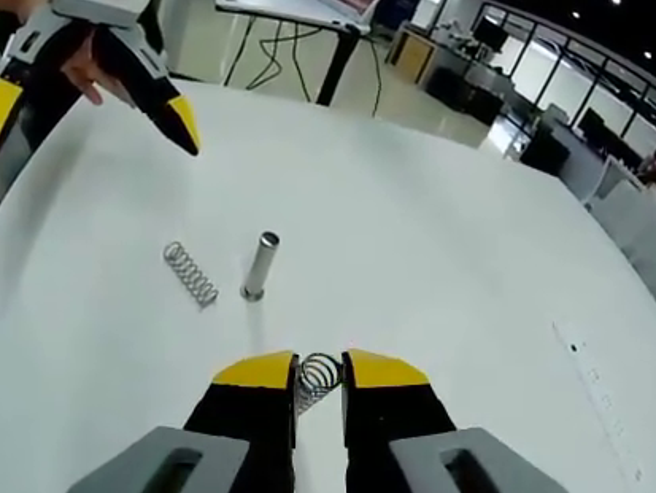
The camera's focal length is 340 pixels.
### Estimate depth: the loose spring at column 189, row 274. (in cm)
Looks like 22.0 centimetres.

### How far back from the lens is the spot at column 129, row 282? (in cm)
That's 20.1 centimetres.

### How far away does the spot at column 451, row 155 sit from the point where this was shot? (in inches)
24.1 inches, roughly.

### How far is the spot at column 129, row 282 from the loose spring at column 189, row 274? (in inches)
About 1.7 inches, straight-line.

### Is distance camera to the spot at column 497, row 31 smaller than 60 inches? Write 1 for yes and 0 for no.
0

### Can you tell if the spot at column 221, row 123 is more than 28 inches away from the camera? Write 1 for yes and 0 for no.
0

